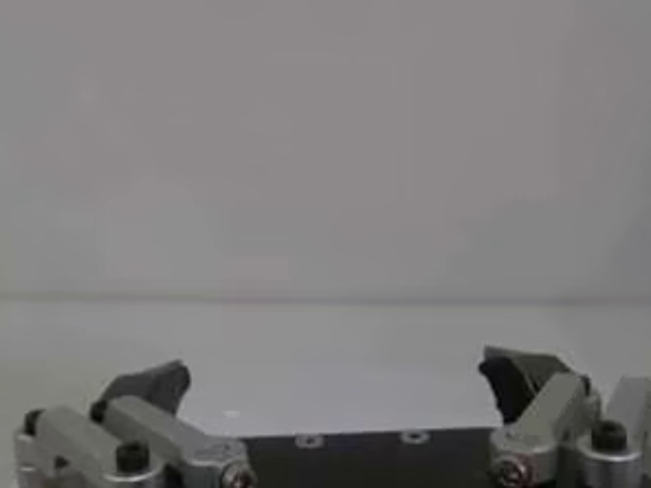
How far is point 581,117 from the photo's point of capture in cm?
55.6

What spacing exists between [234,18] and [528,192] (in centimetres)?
26.7

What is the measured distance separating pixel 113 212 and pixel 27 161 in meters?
0.081

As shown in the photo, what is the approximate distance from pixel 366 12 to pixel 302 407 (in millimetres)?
292

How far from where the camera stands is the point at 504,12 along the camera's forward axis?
1.745ft

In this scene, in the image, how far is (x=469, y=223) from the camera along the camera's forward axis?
58.7 centimetres

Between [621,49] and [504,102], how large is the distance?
92mm

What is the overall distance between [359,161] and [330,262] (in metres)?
0.089

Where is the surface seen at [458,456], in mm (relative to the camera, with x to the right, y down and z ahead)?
(29, 46, 160)

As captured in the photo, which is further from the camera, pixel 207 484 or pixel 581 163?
pixel 581 163

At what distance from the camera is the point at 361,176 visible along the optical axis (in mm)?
578

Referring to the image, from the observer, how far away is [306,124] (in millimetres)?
566

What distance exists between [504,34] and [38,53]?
1.184ft

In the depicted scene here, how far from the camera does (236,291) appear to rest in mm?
616

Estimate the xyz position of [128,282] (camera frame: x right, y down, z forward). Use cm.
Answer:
(-16.9, 3.3, 61.7)

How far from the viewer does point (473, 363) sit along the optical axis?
1.619 feet

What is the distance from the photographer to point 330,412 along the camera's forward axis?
43.1 centimetres

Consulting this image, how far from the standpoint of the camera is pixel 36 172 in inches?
23.13

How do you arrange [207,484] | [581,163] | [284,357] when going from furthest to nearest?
[581,163]
[284,357]
[207,484]

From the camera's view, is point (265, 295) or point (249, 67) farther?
point (265, 295)

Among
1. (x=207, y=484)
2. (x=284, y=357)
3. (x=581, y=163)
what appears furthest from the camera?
(x=581, y=163)

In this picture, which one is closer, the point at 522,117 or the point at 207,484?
the point at 207,484

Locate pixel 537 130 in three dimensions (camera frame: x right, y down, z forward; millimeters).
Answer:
(163, -88, 560)
